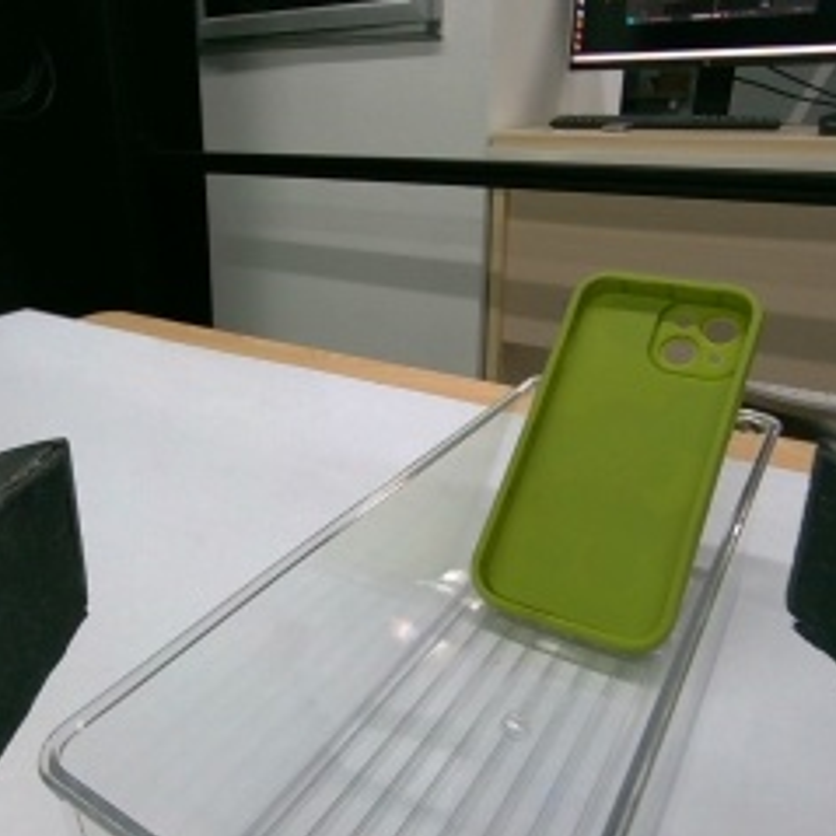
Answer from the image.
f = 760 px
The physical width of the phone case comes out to 2.9 inches.
